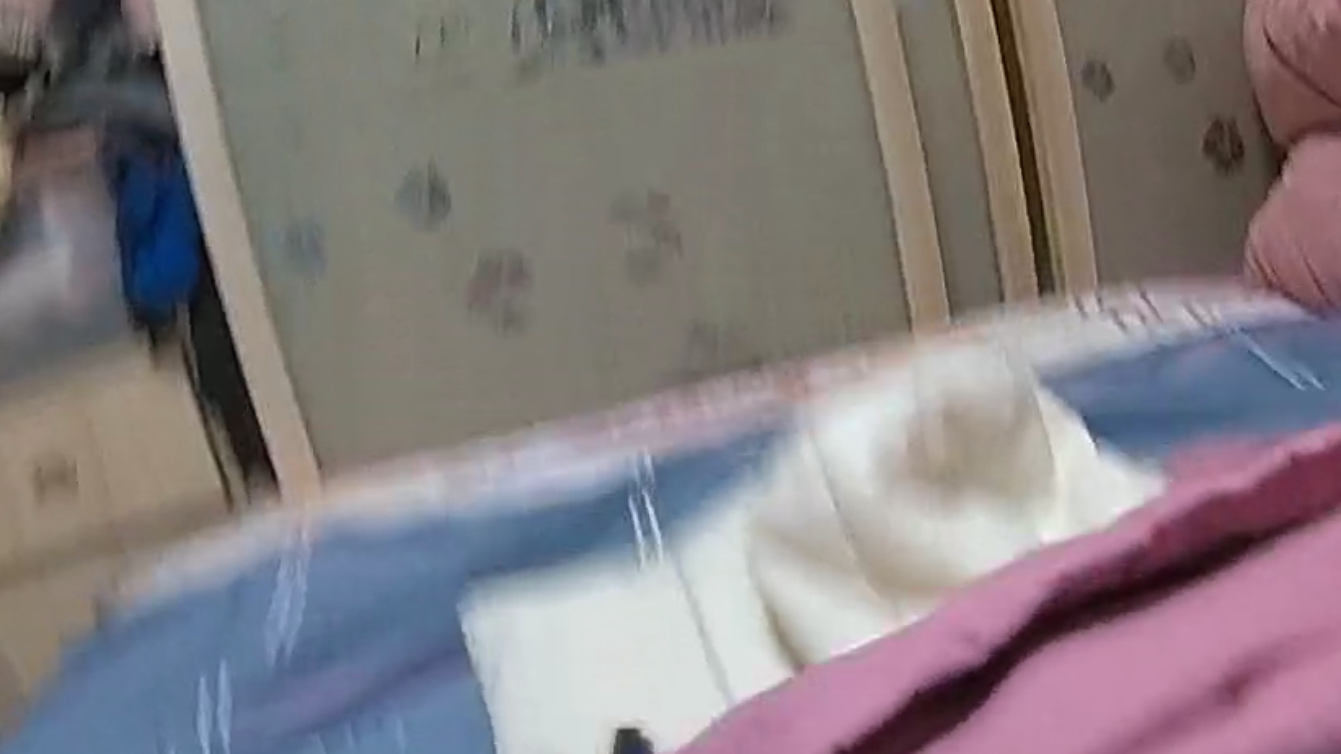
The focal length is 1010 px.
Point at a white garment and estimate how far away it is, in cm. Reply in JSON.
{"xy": [922, 483], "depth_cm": 35.9}
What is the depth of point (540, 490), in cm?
84.5
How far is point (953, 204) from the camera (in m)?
1.154
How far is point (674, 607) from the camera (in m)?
0.459
